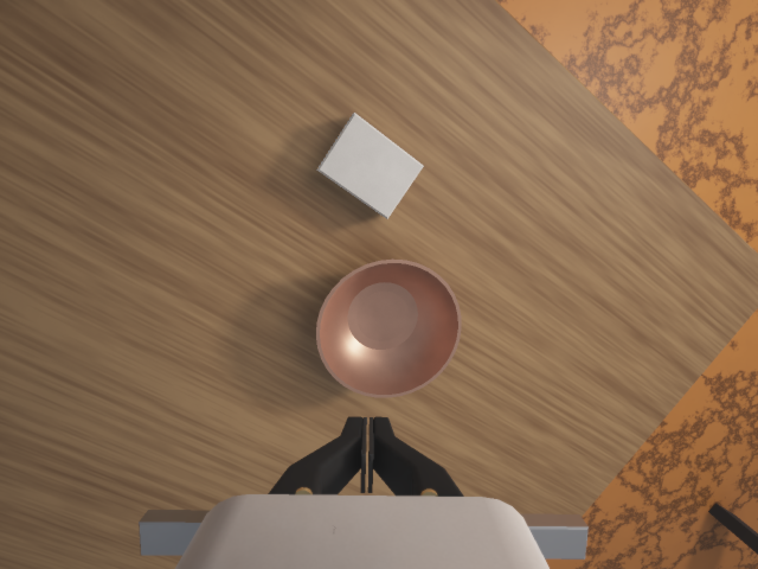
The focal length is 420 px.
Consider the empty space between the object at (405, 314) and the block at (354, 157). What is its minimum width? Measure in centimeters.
3.3 cm.
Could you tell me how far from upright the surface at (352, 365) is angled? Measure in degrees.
35 deg.
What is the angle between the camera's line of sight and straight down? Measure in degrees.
18 deg.
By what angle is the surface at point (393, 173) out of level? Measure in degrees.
0 deg.
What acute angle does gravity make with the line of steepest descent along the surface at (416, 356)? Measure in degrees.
40 deg.
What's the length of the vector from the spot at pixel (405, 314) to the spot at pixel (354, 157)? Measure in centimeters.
14.9 cm.
